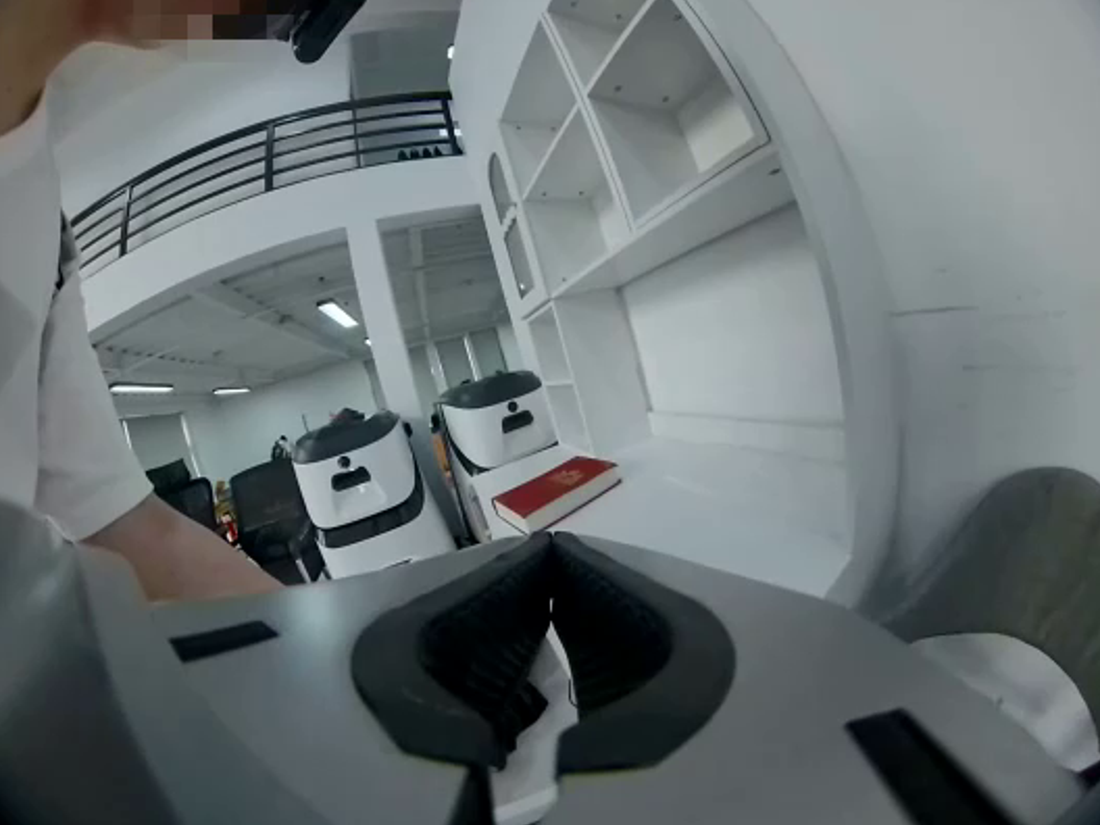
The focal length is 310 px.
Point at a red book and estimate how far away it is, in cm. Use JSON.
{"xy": [576, 482], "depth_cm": 69.9}
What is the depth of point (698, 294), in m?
0.728
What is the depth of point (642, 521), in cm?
54.8
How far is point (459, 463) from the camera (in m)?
1.504
